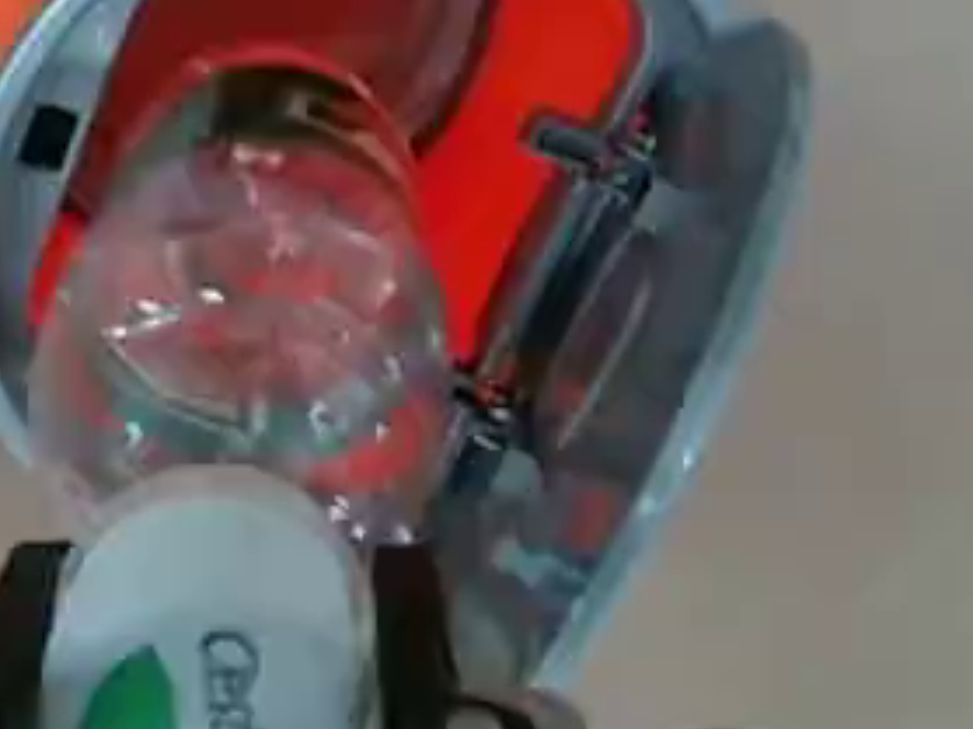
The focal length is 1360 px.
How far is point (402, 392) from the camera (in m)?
0.189
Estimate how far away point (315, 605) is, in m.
0.128
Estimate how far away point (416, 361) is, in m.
0.196
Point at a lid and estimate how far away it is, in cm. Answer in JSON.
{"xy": [210, 626], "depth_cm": 12.6}
